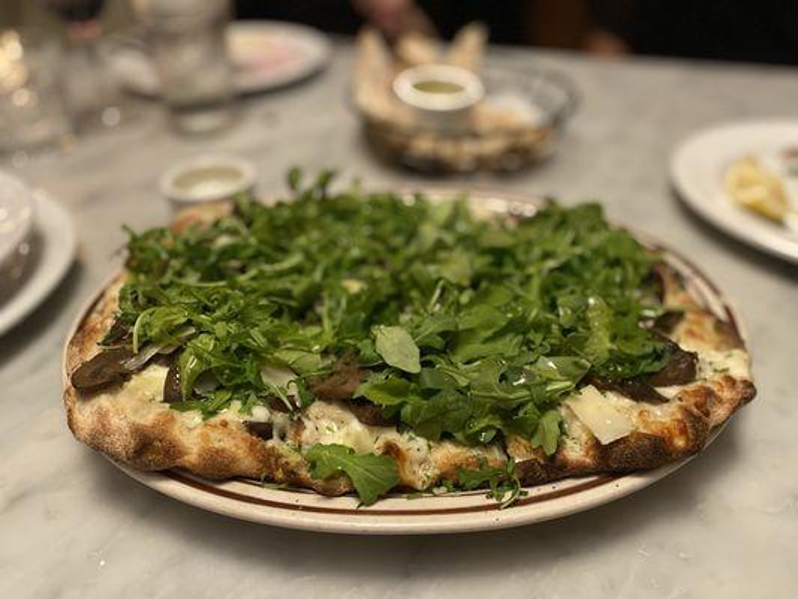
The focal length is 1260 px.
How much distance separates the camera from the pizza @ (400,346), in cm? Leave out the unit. 56.4
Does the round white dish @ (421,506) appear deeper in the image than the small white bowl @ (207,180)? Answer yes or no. no
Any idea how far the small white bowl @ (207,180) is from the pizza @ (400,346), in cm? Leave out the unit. 30.5
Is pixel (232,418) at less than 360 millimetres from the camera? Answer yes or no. no
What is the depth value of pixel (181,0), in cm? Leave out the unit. 90.5
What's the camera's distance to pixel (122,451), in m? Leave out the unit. 0.547
